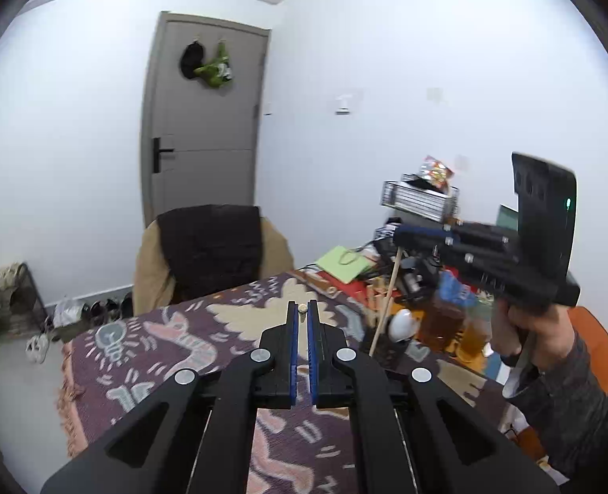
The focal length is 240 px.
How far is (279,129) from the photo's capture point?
1.522 m

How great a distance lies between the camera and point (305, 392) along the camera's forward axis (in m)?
0.365

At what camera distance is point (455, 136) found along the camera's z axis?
2.377ft

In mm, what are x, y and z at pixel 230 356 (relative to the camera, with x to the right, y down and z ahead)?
(-139, 209, 416)

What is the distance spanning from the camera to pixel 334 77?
1.078 meters

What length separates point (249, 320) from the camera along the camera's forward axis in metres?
0.521

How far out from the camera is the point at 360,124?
104.7 centimetres

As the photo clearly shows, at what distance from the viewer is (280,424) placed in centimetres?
30.3

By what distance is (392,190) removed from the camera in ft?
2.749

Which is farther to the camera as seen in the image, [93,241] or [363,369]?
[93,241]

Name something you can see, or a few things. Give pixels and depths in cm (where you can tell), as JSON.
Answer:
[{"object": "wire basket", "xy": [418, 196]}, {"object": "snack packet", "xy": [438, 172], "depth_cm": 75.5}]

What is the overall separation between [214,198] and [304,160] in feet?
2.483

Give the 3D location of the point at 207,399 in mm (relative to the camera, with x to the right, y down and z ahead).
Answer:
(-31, 50, 64)

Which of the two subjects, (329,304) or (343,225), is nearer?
(329,304)

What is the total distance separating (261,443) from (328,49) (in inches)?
63.74

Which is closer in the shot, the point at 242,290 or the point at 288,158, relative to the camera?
the point at 242,290

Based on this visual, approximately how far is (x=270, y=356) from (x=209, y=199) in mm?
1796

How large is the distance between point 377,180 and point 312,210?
48.6 centimetres
